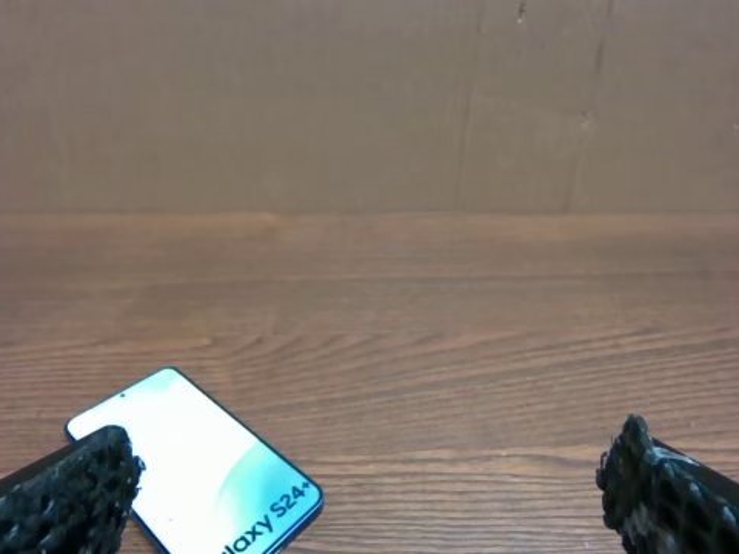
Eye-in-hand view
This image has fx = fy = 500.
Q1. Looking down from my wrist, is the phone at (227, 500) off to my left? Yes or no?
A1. yes

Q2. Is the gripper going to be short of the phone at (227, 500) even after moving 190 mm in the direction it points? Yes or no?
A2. no

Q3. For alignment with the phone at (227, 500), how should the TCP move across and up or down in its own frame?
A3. 80 mm to the left; 148 mm down

